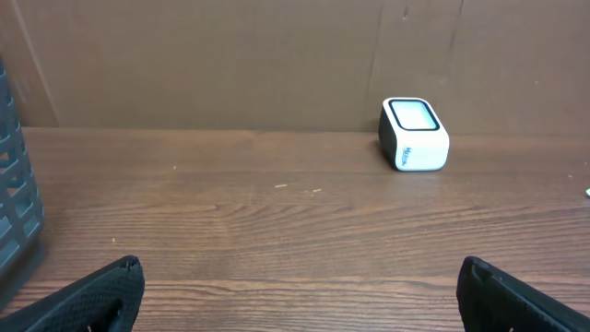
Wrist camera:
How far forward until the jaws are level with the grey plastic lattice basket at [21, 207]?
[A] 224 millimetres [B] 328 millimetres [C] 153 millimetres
[C]

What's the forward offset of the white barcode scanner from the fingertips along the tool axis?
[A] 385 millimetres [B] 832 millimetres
[A]

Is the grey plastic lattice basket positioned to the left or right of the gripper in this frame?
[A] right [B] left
[B]

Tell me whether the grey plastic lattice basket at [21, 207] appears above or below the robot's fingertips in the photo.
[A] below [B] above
[B]

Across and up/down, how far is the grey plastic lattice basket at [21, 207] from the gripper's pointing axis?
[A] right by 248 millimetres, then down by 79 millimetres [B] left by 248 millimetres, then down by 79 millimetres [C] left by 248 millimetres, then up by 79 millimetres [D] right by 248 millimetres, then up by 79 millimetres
[B]

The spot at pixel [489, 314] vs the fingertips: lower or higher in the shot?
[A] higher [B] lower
[B]

